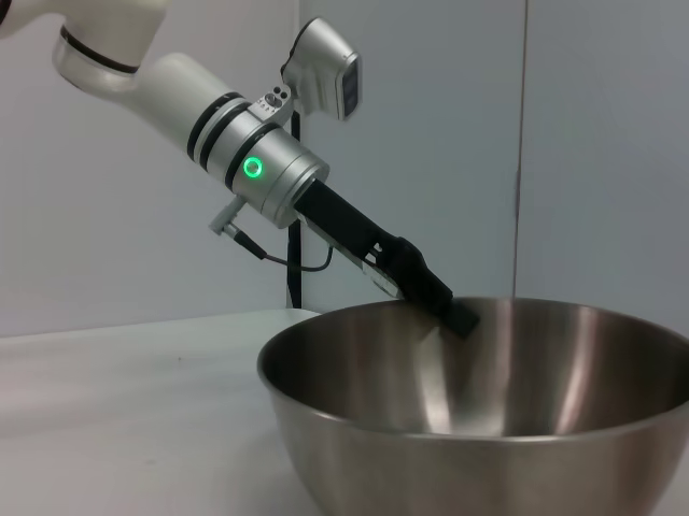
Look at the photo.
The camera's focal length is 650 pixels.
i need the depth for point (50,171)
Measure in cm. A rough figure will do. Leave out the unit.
76
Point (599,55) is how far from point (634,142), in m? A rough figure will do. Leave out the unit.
0.08
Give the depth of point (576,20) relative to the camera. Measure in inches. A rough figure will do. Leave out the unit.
23
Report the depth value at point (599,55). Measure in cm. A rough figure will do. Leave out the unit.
58
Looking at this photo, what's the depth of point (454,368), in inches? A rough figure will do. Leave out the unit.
16
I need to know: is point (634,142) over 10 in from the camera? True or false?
true
